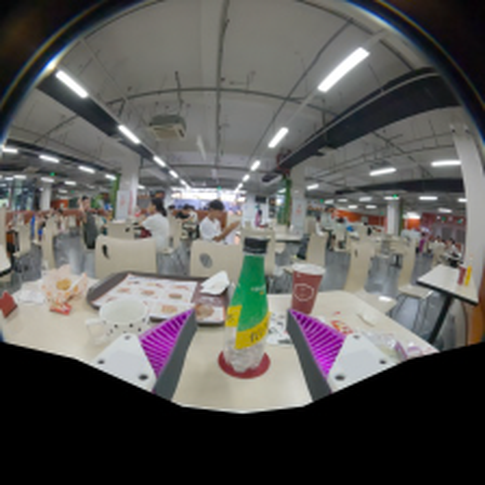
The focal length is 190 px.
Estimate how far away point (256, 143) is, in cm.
555.6
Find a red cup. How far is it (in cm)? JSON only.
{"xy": [306, 278], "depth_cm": 44.6}
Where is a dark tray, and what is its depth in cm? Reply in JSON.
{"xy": [109, 284], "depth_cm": 46.5}
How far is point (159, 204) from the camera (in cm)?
247.0
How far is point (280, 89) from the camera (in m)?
2.78
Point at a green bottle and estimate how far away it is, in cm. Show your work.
Pixel: (247, 315)
Opposite edges: (229, 303), (266, 306)
Span in the image = √((266 - 229)² + (306 - 303)²) = 37 px
Real span ≈ 4.8 cm
Depth = focal length × real span / span in the image = 190 × 4.8 / 37 = 24.6 cm
